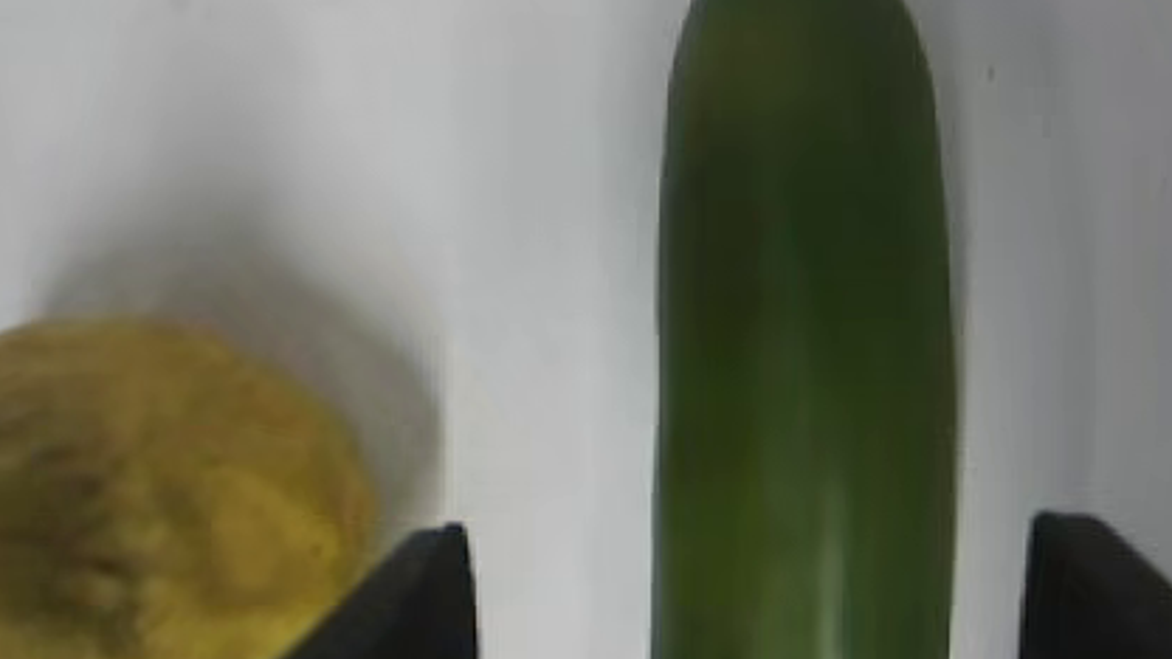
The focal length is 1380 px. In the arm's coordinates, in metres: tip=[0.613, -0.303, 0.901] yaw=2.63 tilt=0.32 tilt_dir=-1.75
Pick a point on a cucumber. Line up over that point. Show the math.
Cucumber: at (804, 409)
Spot straight below the gripper: (786, 465)
Error right in the image ≈ 0.001 m
Error up in the image ≈ 0.008 m
Image right, in the arm's axes = (cos(yaw), sin(yaw)) = (cos(2.63), sin(2.63)) = (-0.872, 0.490)
Image up, in the arm's axes = (-sin(yaw), cos(yaw)) = (-0.490, -0.872)
Move = error right * image right + error up * image up = 0.001 * (-0.872, 0.490) + 0.008 * (-0.490, -0.872) = (-0.005, -0.006) m
Goal = tip + move = (0.613, -0.303) + (-0.005, -0.006) = (0.608, -0.309) m
Distance to move = sqrt((-0.005)^2 + (-0.006)^2) = 0.008 m
Lined up before the move (within 0.02 m)? 0.008 < 0.02, so yes
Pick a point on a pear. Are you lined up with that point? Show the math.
Pear: at (122, 539)
Spot straight below the gripper: (786, 465)
Error right in the image ≈ -0.082 m
Error up in the image ≈ -0.007 m
Image right, in the arm's axes = (cos(yaw), sin(yaw)) = (cos(2.63), sin(2.63)) = (-0.872, 0.490)
Image up, in the arm's axes = (-sin(yaw), cos(yaw)) = (-0.490, -0.872)
Move = error right * image right + error up * image up = -0.082 * (-0.872, 0.490) + (-0.007) * (-0.490, -0.872) = (0.075, -0.034) m
Goal = tip + move = (0.613, -0.303) + (0.075, -0.034) = (0.688, -0.337) m
Distance to move = sqrt(0.075^2 + (-0.034)^2) = 0.082 m
Lined up (within 0.02 m)? 0.082 >= 0.02, so no
